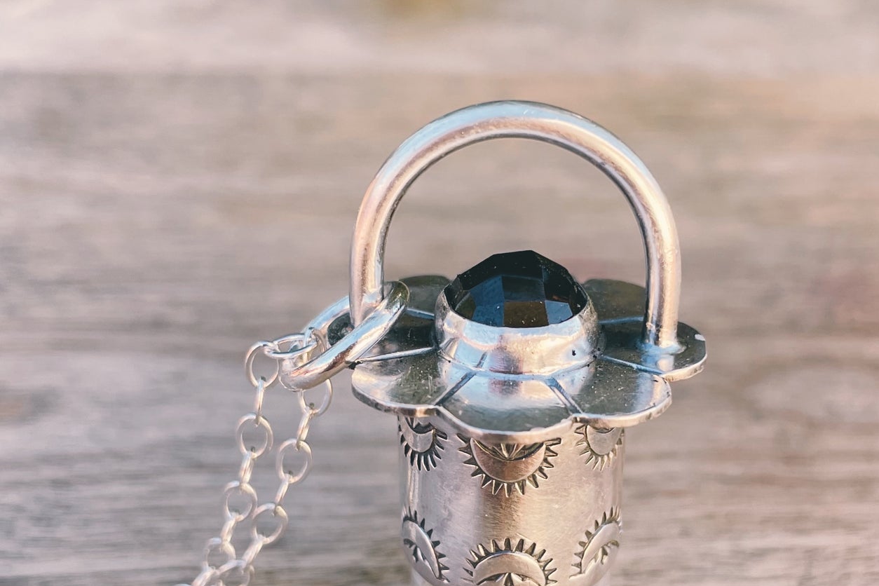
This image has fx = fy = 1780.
Query: Along whichever side is longest, how long is the scalloped silver flower cap? Answer in centimeters.
Result: My estimate is 2.4 cm.
Query: The length of the jump ring at (345, 338) is what? Answer in centimeters.
Result: around 1.1 cm
Query: The jump ring at (345, 338) is how far from the camera? Answer in centimeters.
Result: The camera is 12.5 cm from the jump ring at (345, 338).
Query: I'd like the distance from the camera to the sterling silver pendant. Answer in centimeters.
Result: Looks like 11.8 cm.
Query: Camera distance of the stamped silver cylinder? Answer in centimeters.
Result: It's 12.5 cm away.
